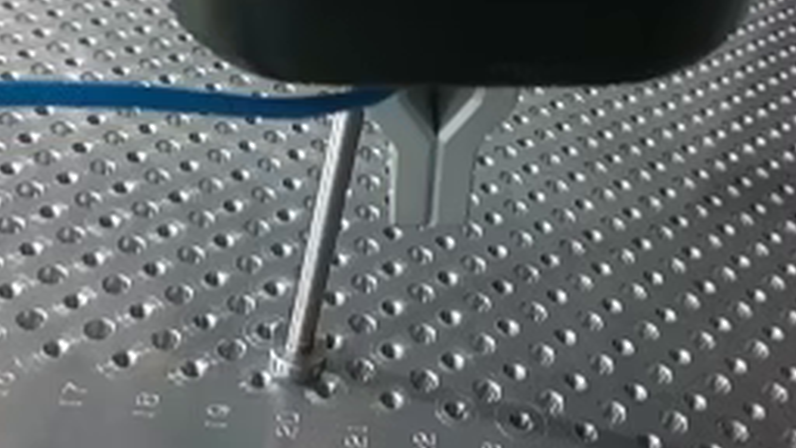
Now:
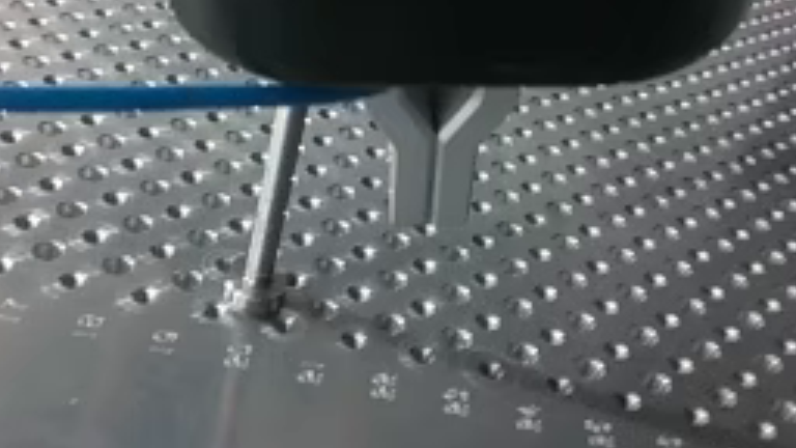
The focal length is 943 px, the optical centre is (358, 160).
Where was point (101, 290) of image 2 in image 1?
[153, 367]
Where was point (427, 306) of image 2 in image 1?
[457, 359]
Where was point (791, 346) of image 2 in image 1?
[795, 374]
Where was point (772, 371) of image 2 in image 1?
[779, 401]
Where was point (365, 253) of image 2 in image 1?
[394, 308]
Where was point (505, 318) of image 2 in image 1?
[530, 367]
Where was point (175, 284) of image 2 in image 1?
[221, 355]
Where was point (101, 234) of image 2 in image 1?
[147, 308]
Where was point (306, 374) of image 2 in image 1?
[352, 439]
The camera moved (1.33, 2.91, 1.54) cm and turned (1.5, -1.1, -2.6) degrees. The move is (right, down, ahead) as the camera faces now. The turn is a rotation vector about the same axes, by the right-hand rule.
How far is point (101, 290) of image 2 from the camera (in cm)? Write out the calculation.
Match in image 1: (153, 367)
Lens distortion: small
Without the rotation = (153, 367) rotated by (-1.5, 1.1, 2.6) degrees = (161, 383)
Disparity in y = 383 - 290 = 93 px
Pixels from centre = 383 - 160 = 223 px
Depth = (focal length * move down - pixels from centre * move ahead) / disparity = (943 * 2.91 - 223 * 1.54) / 93 = (2744.13 - 343.42) / 93 = 2400.71 / 93 = 25.8 cm
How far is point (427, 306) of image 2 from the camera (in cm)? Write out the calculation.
Match in image 1: (457, 359)
Lens distortion: small
Without the rotation = (457, 359) rotated by (-1.5, 1.1, 2.6) degrees = (466, 390)
Disparity in y = 390 - 306 = 84 px
Pixels from centre = 390 - 160 = 230 px
Depth = (focal length * move down - pixels from centre * move ahead) / disparity = (943 * 2.91 - 230 * 1.54) / 84 = (2744.13 - 354.2) / 84 = 2389.93 / 84 = 28.5 cm
